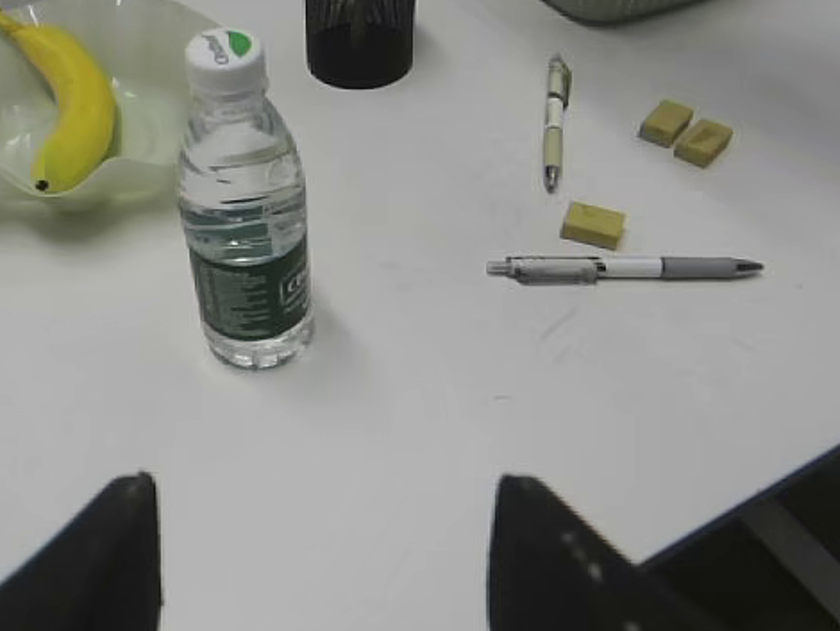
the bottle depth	37 cm
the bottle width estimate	6 cm
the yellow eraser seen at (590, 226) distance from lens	50 cm
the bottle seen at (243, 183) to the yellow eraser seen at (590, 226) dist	23 cm
